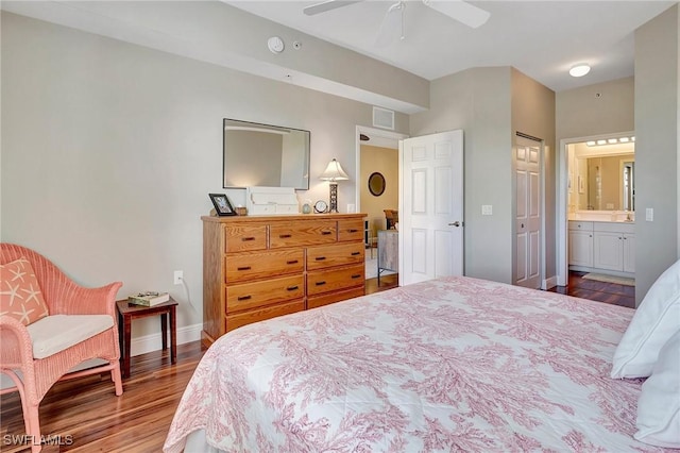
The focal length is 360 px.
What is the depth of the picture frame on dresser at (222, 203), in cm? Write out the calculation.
Edge pixels: (208, 193), (236, 215)
True span ≈ 29.9 cm
Span in pixels = √((236 − 208)² + (215 − 193)²) = 36 px
Distance = focal length × true span ÷ span in pixels = 360 × 29.9 ÷ 36 = 299.0 cm
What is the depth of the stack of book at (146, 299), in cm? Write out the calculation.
Edge pixels: (127, 299), (169, 299)
True span ≈ 30.4 cm
Span in pixels = 169 − 127 = 42 px
Distance = focal length × true span ÷ span in pixels = 360 × 30.4 ÷ 42 = 260.6 cm
